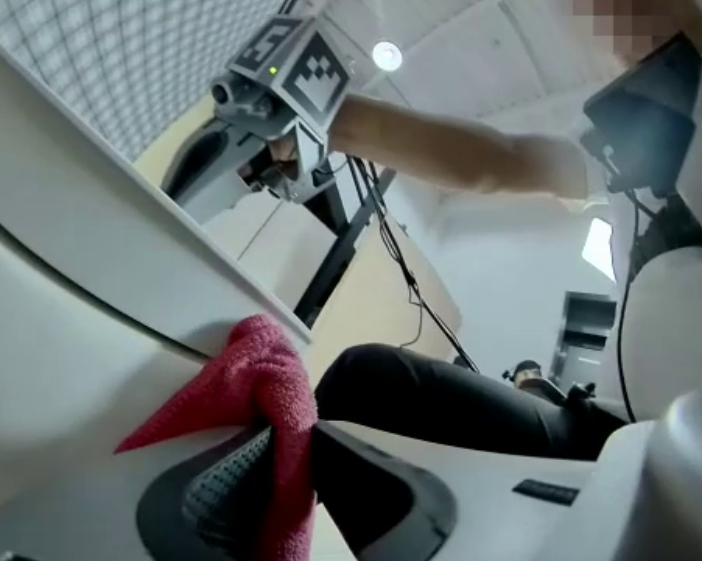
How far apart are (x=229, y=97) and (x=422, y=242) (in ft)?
15.953

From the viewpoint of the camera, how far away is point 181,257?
0.250 ft

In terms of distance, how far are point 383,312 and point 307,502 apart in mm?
1864

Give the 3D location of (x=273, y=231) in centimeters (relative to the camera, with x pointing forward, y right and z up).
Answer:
(209.4, -71.5, 47.1)

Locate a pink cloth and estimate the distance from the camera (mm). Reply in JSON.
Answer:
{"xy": [265, 370], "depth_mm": 98}

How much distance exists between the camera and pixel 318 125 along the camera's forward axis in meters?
0.157

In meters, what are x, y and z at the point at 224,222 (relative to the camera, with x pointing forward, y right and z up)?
(1.782, -1.051, 0.518)

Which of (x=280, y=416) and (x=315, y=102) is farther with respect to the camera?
(x=315, y=102)

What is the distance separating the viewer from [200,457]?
0.055 metres

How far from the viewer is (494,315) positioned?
3.044m

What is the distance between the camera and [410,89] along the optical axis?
3501 mm

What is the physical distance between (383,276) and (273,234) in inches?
42.46

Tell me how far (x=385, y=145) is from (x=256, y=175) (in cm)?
12.5

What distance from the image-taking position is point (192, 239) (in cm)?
7.8

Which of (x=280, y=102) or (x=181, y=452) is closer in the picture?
(x=181, y=452)

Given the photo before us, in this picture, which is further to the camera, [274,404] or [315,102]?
[315,102]

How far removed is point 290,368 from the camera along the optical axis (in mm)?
102

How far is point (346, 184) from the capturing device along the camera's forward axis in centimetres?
285.1
